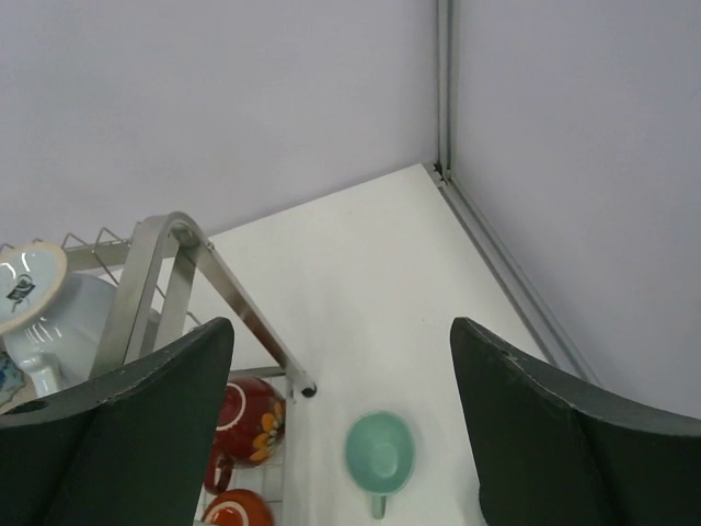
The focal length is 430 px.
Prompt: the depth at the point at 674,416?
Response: 0.068 meters

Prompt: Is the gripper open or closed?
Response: It is open.

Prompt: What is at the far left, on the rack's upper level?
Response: It is a white cup turned upside down.

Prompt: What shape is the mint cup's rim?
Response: The mint cup's rim is round.

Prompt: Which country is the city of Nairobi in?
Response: Nairobi is in Kenya.

